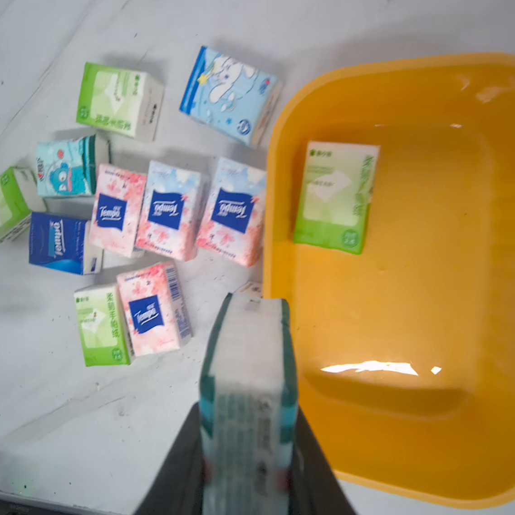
- Which of the blue pack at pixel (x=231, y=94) or the green packet at pixel (x=340, y=164) could be slid left, as the camera sees it, without getting any closer to the other?
- the blue pack
- Would a rightward swipe starting at the green packet at pixel (x=340, y=164), as seen by the camera, head toward the blue pack?
- no
